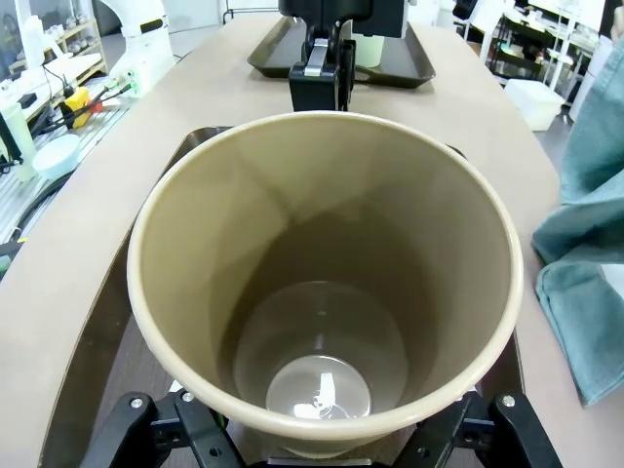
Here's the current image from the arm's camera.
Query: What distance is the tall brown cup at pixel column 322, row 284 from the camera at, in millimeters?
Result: 163 millimeters, roughly.
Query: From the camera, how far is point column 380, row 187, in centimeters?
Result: It's roughly 12.4 centimeters from the lens.
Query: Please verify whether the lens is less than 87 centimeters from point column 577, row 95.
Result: no
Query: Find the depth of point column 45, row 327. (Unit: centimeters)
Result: I'd estimate 22.5 centimeters.
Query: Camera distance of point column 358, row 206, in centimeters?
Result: Depth: 13.2 centimeters.
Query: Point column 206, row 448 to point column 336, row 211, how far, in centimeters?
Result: Approximately 9.5 centimeters.
